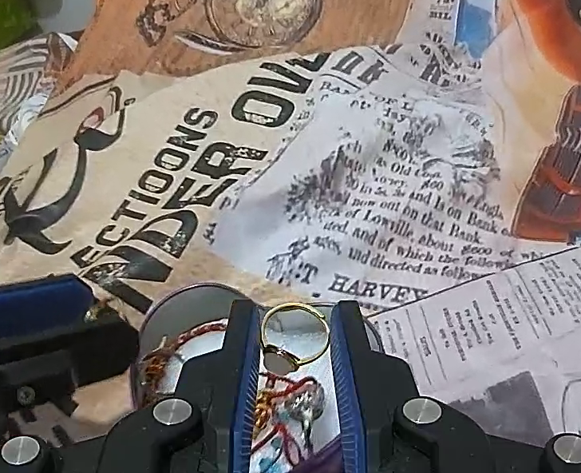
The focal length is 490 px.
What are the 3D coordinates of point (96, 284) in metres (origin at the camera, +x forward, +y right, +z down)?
(0.229, -0.095, 0.025)

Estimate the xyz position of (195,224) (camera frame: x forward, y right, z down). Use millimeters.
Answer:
(249, -49, -6)

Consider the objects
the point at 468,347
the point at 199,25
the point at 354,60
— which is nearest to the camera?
the point at 468,347

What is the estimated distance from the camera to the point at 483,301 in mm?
215

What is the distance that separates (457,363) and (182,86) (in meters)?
0.258

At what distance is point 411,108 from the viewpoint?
297 millimetres

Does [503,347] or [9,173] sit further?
[9,173]

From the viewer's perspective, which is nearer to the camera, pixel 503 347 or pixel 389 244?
pixel 503 347

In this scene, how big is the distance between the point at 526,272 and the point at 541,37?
1.137 ft

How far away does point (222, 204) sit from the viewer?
0.255 metres

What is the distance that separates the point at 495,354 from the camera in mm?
195

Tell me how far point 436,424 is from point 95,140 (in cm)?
29.2

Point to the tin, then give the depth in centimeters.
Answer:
(183, 308), 20.9 centimeters

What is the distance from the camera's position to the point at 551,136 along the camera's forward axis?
0.982 ft

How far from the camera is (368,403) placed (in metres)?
0.082

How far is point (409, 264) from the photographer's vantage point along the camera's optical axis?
0.242m

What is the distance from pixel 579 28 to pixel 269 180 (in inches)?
16.51

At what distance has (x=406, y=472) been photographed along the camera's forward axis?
0.070 metres
